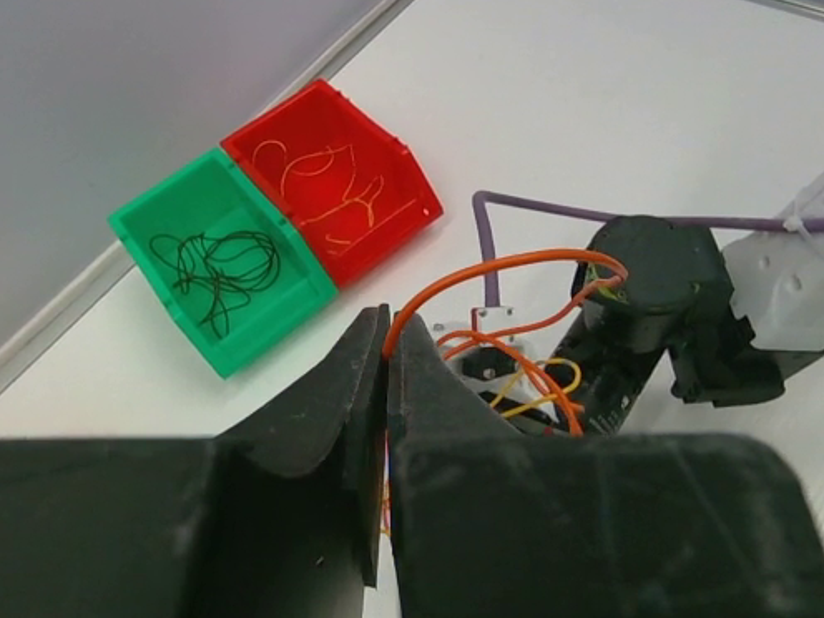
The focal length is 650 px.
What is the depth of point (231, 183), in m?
0.63
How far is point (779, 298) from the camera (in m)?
0.33
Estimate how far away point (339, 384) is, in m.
0.10
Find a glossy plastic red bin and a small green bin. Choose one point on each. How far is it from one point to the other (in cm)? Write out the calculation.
Glossy plastic red bin: pixel (351, 186), depth ≈ 65.0 cm
Small green bin: pixel (191, 220), depth ≈ 63.3 cm
Difference in the image plane ≈ 15.8 cm
Depth difference = 65.0 − 63.3 = 1.7 cm
Straight-line distance = √(difference in the image plane² + depth difference²) = √(15.8² + 1.7²) = 15.9 cm
